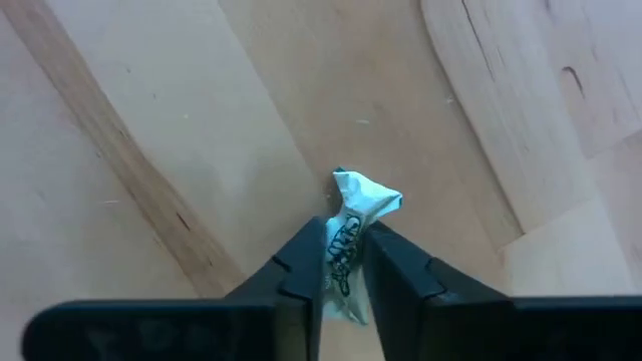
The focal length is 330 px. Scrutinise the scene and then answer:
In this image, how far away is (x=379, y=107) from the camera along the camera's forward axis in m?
0.106

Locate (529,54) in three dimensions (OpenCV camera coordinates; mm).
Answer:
(70, -41, 107)

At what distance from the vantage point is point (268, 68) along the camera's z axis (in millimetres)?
102

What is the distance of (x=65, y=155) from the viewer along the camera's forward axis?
0.100 m

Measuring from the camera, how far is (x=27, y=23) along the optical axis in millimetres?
95

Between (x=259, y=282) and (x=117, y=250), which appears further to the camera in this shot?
(x=117, y=250)

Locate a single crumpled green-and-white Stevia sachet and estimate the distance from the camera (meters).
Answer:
(363,199), 0.099 meters

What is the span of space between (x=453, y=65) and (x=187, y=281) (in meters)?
0.113

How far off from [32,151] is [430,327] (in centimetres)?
12.1

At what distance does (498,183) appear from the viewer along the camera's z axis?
0.368 feet

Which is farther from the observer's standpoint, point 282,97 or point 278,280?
point 282,97

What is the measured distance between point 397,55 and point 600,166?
83 mm

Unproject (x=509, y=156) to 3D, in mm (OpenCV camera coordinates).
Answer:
(65, -8, 111)

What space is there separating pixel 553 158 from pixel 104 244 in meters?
0.154

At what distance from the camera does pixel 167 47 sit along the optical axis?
3.88 inches

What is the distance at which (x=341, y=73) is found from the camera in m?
0.104

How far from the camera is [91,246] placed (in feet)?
0.343
